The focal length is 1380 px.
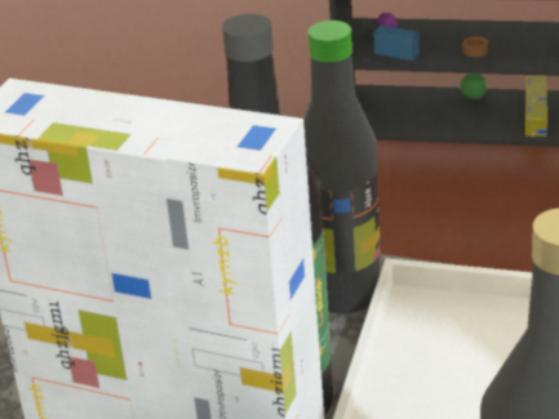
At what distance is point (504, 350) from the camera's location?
1019mm

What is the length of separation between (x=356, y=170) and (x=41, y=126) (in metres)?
0.313

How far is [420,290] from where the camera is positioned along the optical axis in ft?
3.557

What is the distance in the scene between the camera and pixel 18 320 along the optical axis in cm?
82.8

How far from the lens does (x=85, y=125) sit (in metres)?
0.748

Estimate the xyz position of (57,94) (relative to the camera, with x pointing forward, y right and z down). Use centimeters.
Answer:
(77.8, -12.6, -6.5)

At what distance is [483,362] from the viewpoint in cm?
100.9

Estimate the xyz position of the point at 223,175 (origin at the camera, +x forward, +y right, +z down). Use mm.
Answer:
(705, -28, -17)

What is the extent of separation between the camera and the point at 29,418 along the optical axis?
0.878 m

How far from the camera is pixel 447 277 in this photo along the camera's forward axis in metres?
1.076

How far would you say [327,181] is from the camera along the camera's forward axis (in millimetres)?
1003

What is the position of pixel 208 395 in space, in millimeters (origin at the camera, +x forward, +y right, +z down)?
(803, -41, 108)

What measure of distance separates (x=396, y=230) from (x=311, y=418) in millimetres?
1744

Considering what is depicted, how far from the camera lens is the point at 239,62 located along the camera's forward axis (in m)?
0.827

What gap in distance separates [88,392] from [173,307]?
0.107 meters
